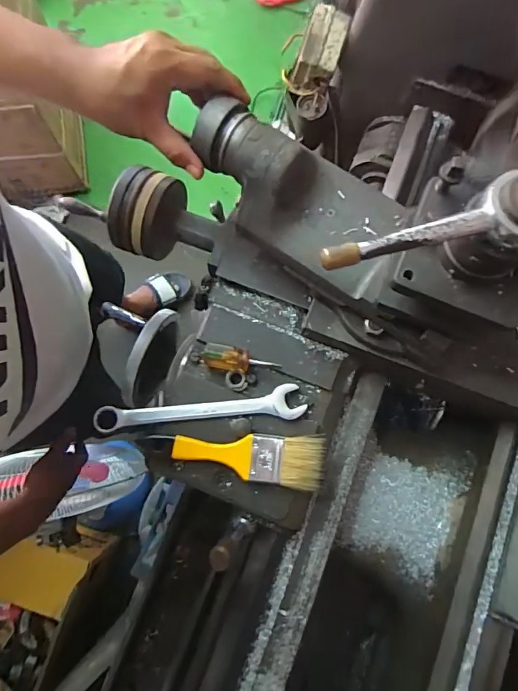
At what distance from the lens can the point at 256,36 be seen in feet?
5.758

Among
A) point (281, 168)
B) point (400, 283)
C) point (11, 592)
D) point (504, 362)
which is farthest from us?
point (11, 592)

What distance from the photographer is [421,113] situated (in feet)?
1.874

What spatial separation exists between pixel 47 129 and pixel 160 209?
3.262 ft

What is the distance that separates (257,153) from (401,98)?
13.53 inches

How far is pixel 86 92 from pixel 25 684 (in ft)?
4.257

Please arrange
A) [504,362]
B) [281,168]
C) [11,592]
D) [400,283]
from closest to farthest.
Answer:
1. [400,283]
2. [281,168]
3. [504,362]
4. [11,592]

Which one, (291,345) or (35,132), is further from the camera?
(35,132)

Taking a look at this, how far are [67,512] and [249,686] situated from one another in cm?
56.1

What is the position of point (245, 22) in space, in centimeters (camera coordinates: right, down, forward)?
(-5.5, -132.3, 173.4)

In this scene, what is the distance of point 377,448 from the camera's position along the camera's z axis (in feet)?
1.812

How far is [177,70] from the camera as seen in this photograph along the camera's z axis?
35.2cm

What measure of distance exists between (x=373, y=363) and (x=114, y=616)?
1069 millimetres

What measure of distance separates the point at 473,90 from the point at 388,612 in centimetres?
90.9

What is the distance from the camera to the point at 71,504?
2.974 ft

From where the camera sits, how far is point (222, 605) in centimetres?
53.9

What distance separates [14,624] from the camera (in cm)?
107.4

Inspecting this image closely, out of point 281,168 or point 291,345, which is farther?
point 291,345

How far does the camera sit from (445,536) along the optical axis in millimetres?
521

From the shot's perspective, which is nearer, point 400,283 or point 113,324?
point 400,283

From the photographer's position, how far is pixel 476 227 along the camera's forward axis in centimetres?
26.4

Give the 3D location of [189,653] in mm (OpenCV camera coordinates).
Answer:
(-94, 416, 573)

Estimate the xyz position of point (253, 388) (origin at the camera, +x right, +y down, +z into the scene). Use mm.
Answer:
(-6, 48, 468)
